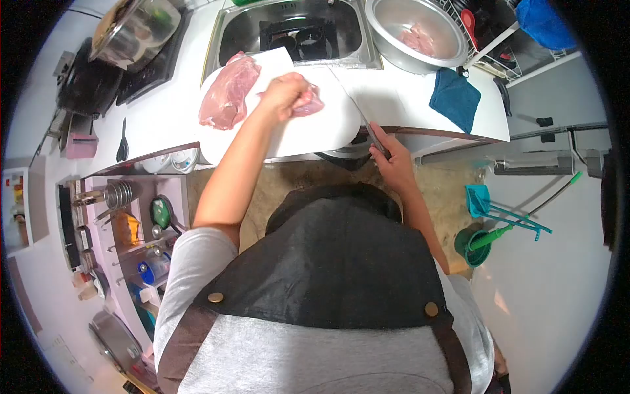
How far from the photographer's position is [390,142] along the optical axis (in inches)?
12.90

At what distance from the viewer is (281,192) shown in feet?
4.341

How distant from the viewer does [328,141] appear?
400mm

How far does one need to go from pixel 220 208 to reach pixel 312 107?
0.236m

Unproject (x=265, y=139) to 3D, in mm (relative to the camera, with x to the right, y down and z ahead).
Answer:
(-69, -94, 303)

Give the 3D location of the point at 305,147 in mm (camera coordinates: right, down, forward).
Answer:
(-8, -105, 403)

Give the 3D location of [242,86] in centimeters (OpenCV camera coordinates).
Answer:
(-14.6, -24.5, 37.3)

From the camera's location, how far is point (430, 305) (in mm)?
145

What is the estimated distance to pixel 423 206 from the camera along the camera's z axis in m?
0.307

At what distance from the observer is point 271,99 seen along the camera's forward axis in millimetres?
277

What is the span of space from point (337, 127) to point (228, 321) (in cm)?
38.0

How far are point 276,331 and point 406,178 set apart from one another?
0.994 ft

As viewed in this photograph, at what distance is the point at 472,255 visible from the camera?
1.059 meters

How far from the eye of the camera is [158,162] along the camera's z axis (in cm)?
93.1

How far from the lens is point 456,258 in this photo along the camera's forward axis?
1244 mm

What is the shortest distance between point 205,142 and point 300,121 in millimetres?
244
